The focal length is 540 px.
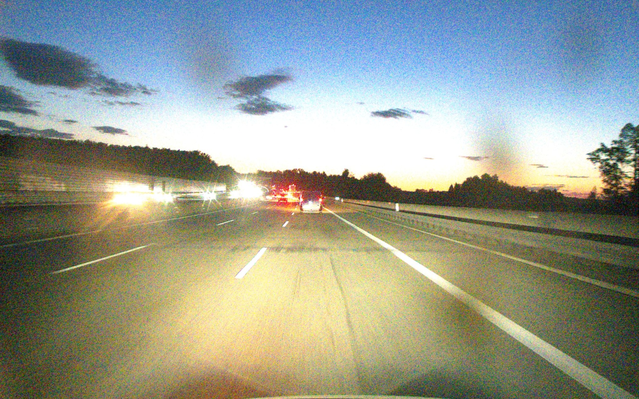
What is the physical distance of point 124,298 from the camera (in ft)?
26.3

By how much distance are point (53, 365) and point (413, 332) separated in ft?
12.3

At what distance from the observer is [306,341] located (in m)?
5.87

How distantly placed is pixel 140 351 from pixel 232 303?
100 inches

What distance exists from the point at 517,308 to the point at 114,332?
17.9 feet

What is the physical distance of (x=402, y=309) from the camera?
24.9ft

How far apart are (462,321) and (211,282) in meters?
4.74

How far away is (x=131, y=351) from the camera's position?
5.32 m

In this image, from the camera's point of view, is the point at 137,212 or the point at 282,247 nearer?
the point at 282,247

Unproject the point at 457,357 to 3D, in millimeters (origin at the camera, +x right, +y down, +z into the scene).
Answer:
(1308, 1523, 5314)

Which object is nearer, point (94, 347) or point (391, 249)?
point (94, 347)

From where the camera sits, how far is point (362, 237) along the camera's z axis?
21.7 m

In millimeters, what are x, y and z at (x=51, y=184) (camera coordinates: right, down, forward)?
(-31005, -1237, 61041)

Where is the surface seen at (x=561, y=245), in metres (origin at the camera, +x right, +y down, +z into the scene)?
(5.62, 1.12, 12.76)

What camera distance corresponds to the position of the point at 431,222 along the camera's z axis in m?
26.1

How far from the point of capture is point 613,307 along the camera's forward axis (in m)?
8.03

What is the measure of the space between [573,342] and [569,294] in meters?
3.33

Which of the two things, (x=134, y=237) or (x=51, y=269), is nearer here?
(x=51, y=269)

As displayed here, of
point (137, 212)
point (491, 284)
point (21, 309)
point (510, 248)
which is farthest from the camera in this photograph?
point (137, 212)

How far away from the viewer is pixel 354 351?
5576 mm

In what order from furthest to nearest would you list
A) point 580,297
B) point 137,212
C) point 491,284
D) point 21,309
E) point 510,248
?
point 137,212, point 510,248, point 491,284, point 580,297, point 21,309

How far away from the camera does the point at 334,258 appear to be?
13832mm

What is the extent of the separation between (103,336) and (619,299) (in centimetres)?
776
